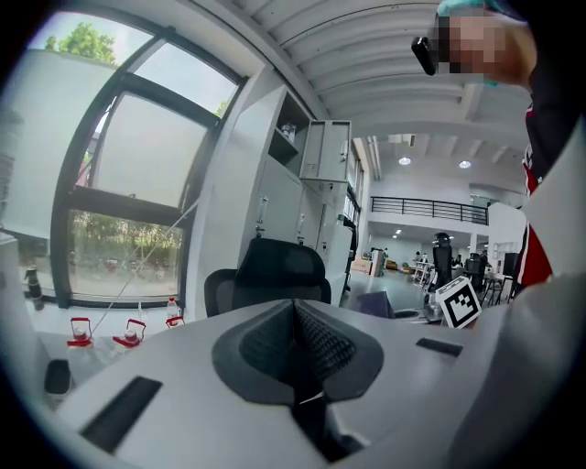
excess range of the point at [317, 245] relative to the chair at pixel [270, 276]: 0.501 metres
